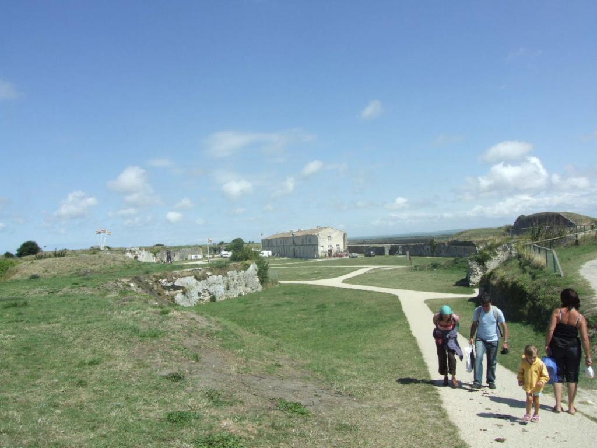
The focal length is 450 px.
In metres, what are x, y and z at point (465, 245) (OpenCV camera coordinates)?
(18.54, 2.36, 50.25)

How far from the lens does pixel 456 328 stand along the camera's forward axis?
27.3ft

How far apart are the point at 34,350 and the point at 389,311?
45.6 ft

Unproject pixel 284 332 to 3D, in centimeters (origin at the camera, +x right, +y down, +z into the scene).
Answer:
(-51, 387, 1619)

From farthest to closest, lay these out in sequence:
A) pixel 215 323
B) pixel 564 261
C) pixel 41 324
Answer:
pixel 564 261, pixel 215 323, pixel 41 324

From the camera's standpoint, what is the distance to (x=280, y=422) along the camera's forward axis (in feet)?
19.2

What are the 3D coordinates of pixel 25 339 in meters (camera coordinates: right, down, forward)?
(-5.37, 2.28, 8.91)

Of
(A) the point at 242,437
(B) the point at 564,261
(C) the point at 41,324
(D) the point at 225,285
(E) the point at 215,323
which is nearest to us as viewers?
(A) the point at 242,437

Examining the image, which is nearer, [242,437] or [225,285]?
[242,437]

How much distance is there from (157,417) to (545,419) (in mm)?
5243

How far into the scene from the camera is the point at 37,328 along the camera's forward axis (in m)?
10.1

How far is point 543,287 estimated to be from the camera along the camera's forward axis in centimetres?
1411

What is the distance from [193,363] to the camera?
27.3 ft

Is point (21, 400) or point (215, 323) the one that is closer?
point (21, 400)

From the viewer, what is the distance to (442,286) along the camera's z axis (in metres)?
27.5

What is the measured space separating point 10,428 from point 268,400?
3293mm

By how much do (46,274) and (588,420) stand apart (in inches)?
1097

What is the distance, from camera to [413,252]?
65438 mm

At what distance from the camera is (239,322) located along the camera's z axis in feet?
62.0

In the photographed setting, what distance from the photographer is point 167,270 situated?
2841cm

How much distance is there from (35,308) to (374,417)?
35.6 ft

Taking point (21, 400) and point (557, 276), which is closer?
point (21, 400)

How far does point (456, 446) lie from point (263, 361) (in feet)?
15.5
